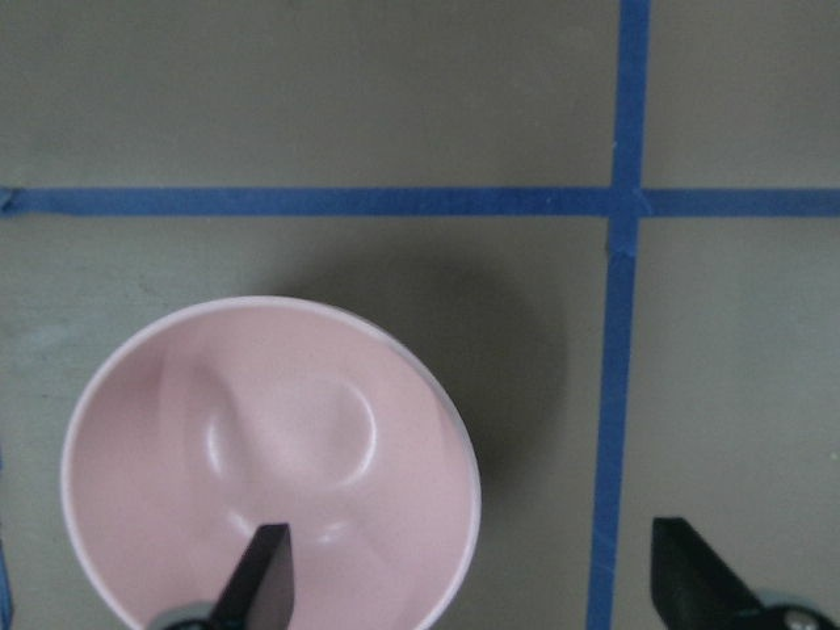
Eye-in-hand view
1. Compute the left/right, up/down and forward/back components of the move to the small pink bowl at (x=246, y=412), in the hand frame.
a) 7.8cm right, 1.5cm up, 6.8cm forward
b) 7.8cm left, 1.5cm up, 6.8cm forward
b) 7.8cm left, 1.5cm up, 6.8cm forward
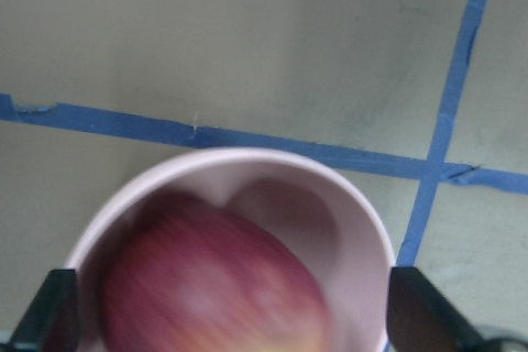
2. Compute the left/right, up/down and forward/back components of the move to the small pink bowl at (x=286, y=191), in the hand frame.
a) 2.4cm left, 1.6cm up, 5.1cm forward
b) 2.4cm right, 1.6cm up, 5.1cm forward
b) 2.4cm right, 1.6cm up, 5.1cm forward
